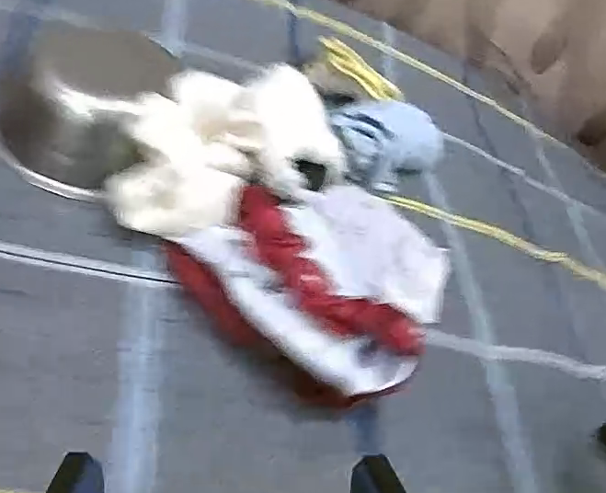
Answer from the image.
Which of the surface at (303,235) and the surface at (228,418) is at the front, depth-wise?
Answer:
The surface at (228,418)
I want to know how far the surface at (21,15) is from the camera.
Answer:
33.5 centimeters
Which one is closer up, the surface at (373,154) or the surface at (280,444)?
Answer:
The surface at (280,444)
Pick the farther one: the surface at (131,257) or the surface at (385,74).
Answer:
The surface at (385,74)
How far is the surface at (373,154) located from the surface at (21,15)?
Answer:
25.6 centimeters
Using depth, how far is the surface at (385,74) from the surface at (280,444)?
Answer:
37.8 centimeters
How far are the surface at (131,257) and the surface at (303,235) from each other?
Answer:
8.2 centimeters
